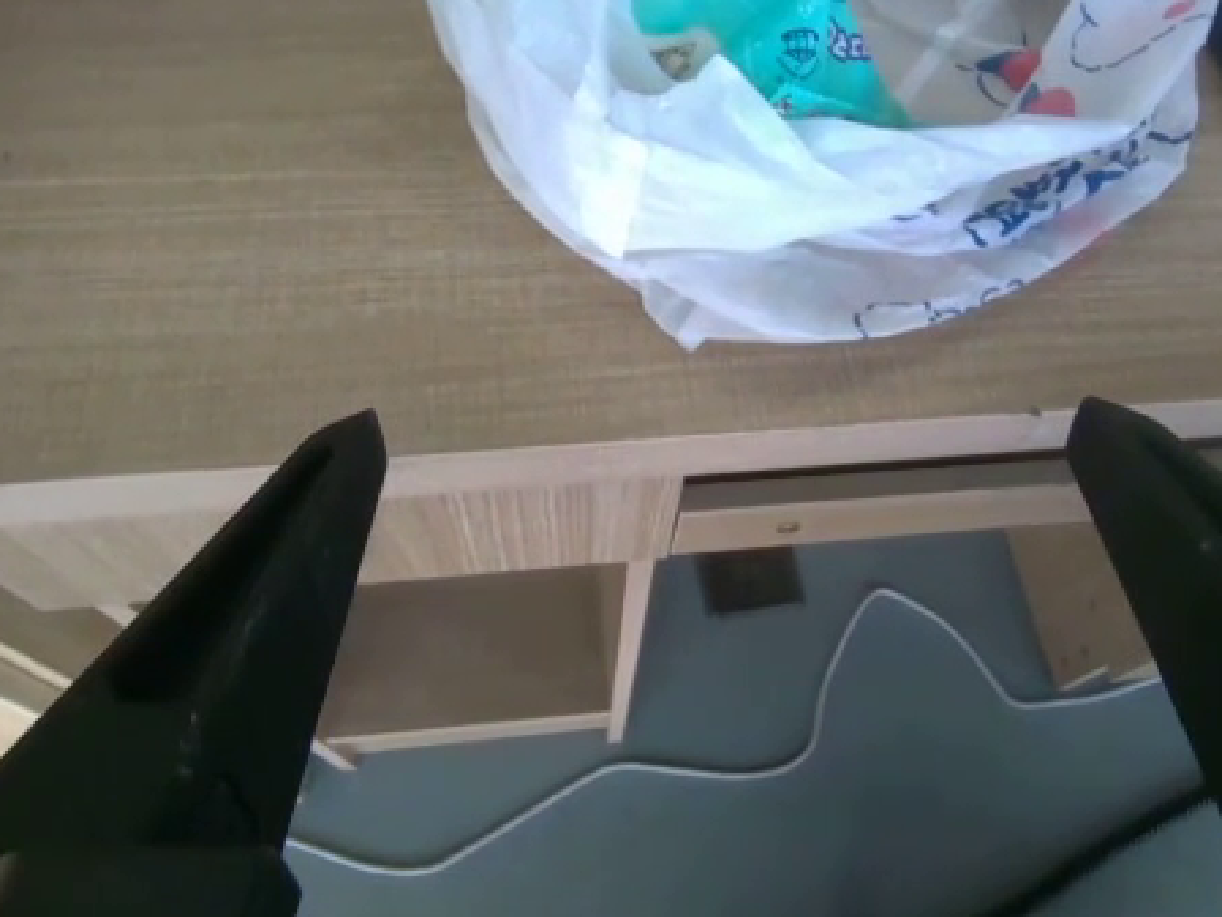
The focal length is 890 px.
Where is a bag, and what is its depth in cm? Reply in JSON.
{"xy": [861, 131], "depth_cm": 26.3}
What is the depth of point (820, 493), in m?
0.394
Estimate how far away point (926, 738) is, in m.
0.954
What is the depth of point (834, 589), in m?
1.023
